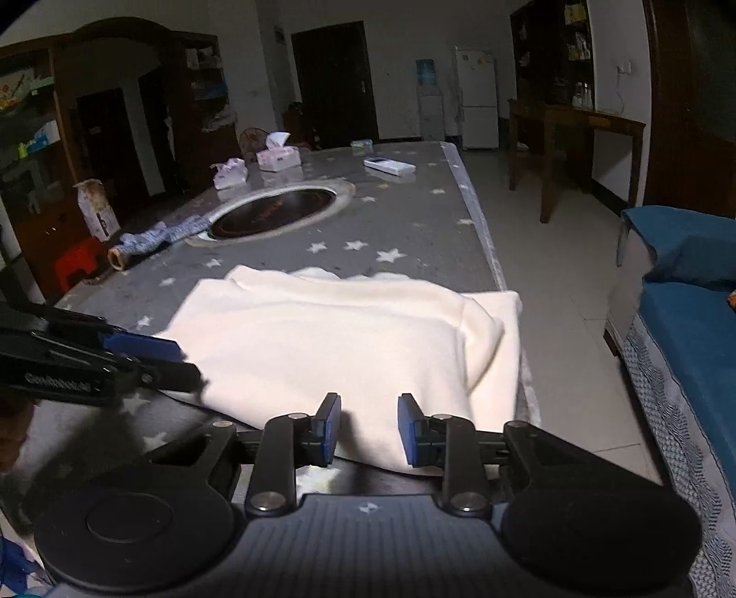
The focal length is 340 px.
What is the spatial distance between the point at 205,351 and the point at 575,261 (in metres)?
1.851

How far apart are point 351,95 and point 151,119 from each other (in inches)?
115.97

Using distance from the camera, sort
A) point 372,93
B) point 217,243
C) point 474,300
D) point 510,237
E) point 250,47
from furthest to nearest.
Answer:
point 372,93 → point 250,47 → point 510,237 → point 217,243 → point 474,300

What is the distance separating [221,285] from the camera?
30.1 centimetres

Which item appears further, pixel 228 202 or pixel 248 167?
pixel 248 167

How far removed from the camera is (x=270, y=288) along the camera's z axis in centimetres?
29.1

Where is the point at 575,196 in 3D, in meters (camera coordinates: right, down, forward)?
(1.757, -1.035, 2.371)

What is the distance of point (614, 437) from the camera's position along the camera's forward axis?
775mm

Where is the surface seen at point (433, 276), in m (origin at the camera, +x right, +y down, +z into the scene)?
(0.061, -0.039, 0.315)

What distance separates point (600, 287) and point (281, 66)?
15.104ft

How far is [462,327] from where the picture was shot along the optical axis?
0.723ft

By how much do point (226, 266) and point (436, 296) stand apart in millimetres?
279

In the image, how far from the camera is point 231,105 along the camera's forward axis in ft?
11.513

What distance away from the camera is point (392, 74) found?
3.877 m

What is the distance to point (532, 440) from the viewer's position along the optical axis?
2.99 inches

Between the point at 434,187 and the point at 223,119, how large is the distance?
415.4 cm

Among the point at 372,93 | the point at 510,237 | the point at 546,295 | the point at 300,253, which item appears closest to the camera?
the point at 300,253

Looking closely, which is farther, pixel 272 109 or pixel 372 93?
pixel 372 93

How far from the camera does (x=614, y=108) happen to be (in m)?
1.643

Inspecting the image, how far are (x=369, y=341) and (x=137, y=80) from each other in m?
5.632

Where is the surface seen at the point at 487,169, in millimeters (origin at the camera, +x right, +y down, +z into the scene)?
(1227, -1527, 3129)

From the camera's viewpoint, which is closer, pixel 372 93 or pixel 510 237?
pixel 510 237

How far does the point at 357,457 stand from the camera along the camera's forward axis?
0.165m
